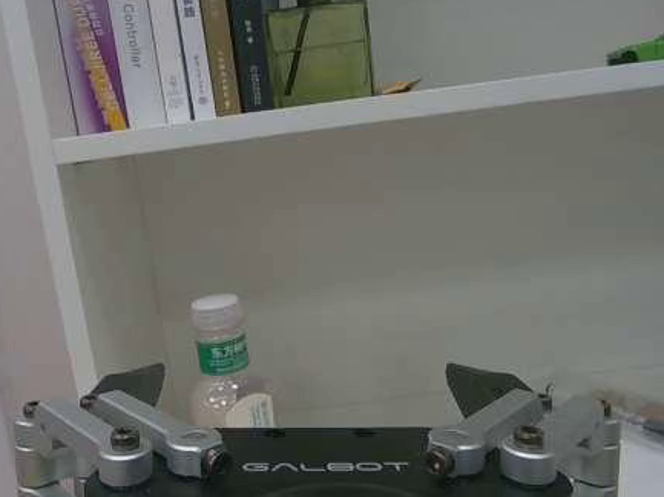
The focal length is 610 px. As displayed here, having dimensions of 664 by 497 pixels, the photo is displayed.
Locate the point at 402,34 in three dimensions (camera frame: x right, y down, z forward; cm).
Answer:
(7.5, -23.0, 65.3)

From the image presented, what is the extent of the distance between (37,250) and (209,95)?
33.8cm

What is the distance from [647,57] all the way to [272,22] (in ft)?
1.011

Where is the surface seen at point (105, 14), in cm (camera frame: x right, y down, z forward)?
(-17.7, -18.3, 45.3)

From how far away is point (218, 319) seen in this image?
46.8cm

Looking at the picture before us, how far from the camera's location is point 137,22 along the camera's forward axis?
1.488 ft

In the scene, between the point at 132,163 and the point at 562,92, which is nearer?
the point at 562,92

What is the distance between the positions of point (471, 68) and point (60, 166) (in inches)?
17.56

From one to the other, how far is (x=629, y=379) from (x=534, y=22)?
1.373 ft

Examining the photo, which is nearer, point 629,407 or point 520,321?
point 629,407

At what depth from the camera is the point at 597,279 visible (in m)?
0.727

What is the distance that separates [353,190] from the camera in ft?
2.237

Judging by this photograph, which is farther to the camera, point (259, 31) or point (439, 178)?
point (439, 178)

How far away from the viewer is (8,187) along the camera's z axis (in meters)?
0.650

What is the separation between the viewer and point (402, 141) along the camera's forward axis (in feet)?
2.218

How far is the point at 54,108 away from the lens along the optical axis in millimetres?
427

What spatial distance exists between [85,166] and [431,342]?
439mm

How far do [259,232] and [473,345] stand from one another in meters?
0.284

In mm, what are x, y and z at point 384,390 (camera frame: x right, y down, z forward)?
(60, 169, 729)

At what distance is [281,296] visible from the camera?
0.697m

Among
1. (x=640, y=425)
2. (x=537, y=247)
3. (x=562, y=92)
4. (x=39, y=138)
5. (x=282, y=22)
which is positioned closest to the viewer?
(x=39, y=138)

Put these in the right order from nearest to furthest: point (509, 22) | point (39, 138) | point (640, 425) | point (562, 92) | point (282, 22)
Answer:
point (39, 138) < point (562, 92) < point (282, 22) < point (640, 425) < point (509, 22)

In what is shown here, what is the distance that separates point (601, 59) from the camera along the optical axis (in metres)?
0.677
